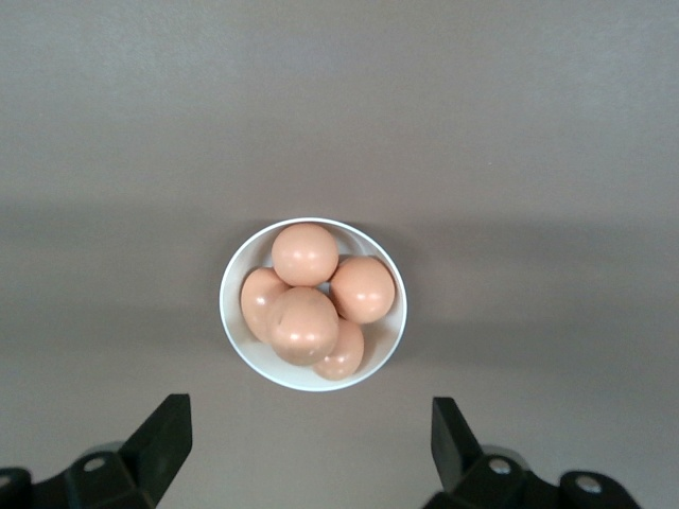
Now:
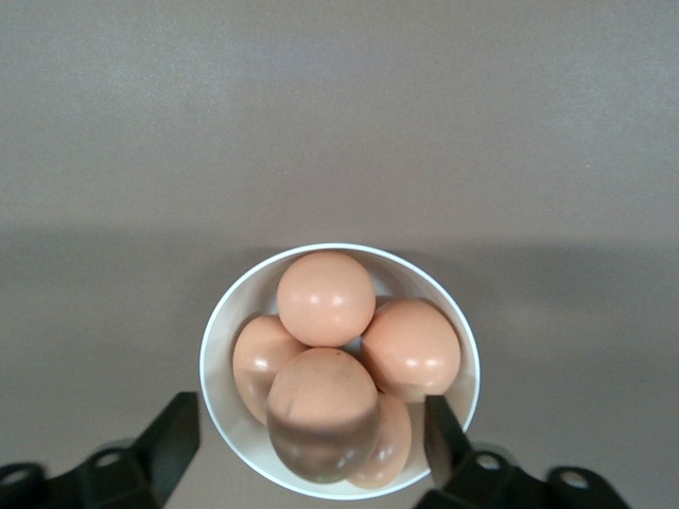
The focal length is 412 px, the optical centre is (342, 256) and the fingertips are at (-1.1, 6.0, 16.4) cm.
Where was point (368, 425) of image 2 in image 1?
[330, 333]
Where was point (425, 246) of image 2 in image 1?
[376, 219]
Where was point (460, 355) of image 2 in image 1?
[394, 292]
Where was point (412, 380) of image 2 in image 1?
[360, 307]
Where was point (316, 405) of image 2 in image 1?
[296, 318]
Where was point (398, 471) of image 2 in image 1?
[352, 370]
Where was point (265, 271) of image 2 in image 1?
[262, 238]
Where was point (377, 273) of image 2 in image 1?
[340, 238]
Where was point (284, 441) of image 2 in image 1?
[276, 341]
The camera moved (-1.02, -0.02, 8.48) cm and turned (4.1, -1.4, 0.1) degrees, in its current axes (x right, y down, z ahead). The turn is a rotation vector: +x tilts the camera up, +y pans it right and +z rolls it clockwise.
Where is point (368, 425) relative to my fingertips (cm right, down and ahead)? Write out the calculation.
Same point in image 1: (330, 333)
Lens distortion: small
Corrected for the turn = (330, 333) rotated by (-4.1, 1.4, -0.1) degrees = (340, 364)
Shift in y = 364 - 425 = -61 px
Pixels from centre = 364 - 256 = 108 px
Depth = (focal length * move down - pixels from centre * move ahead) / shift = (412 * (-0.02) - 108 * 8.48) / (-61) = (-8.24 - 915.84) / (-61) = -924.08 / (-61) = 15.1 cm
Right of the camera = (x - centre x) * depth / focal length = (368 - 342) * 15.1 / 412 = 1.0 cm
Down from the camera = (y - centre y) * depth / focal length = (425 - 256) * 15.1 / 412 = 6.2 cm
Offset = (right, down, depth) - fingertips = (1.0, 6.2, 15.1) - (-1.1, 6.0, 16.4) = (2.1, 0.2, -1.3) cm
Between the fingers? maybe
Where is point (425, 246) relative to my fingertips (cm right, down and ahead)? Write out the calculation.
Same point in image 1: (376, 219)
Lens distortion: small
Corrected for the turn = (376, 219) rotated by (-4.1, 1.4, -0.1) degrees = (386, 248)
Shift in x = 386 - 425 = -39 px
Pixels from centre = 386 - 342 = 44 px
Depth = (focal length * move right - pixels from centre * move ahead) / shift = (412 * (-1.02) - 44 * 8.48) / (-39) = (-420.24 - 373.12) / (-39) = -793.36 / (-39) = 20.3 cm
Right of the camera = (x - centre x) * depth / focal length = (425 - 342) * 20.3 / 412 = 4.1 cm
Down from the camera = (y - centre y) * depth / focal length = (246 - 256) * 20.3 / 412 = -0.5 cm
Offset = (right, down, depth) - fingertips = (4.1, -0.5, 20.3) - (-1.1, 6.0, 16.4) = (5.2, -6.5, 3.9) cm
Between the fingers? no
